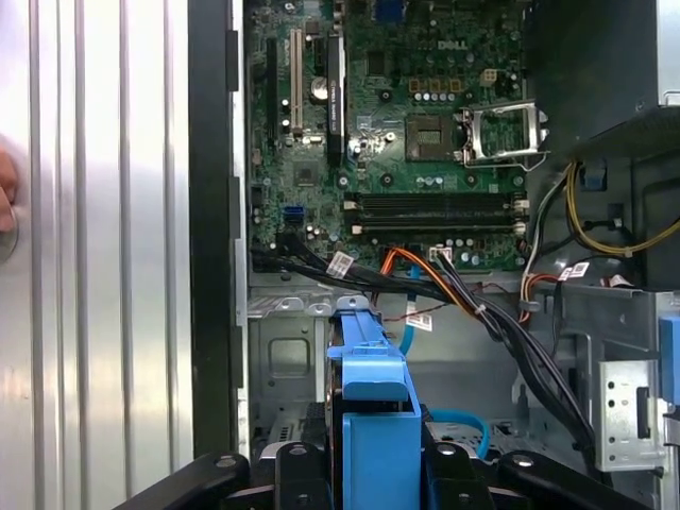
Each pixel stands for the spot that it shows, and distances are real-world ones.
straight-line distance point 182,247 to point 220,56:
21 cm
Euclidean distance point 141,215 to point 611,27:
39 cm
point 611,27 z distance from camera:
27 cm
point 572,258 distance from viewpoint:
38 cm
